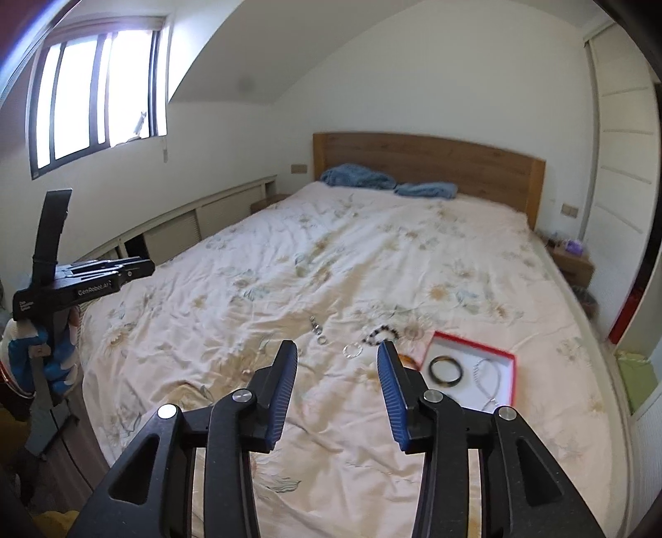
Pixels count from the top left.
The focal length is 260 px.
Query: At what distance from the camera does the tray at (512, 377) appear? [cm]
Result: 41.2 centimetres.
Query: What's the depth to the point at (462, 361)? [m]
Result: 0.493 metres from the camera.
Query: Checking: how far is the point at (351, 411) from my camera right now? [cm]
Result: It's 42.2 centimetres away.
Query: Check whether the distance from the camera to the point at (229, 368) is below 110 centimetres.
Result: yes
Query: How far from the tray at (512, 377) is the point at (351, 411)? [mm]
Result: 339 millimetres or so.
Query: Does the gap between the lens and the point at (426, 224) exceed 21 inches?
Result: yes
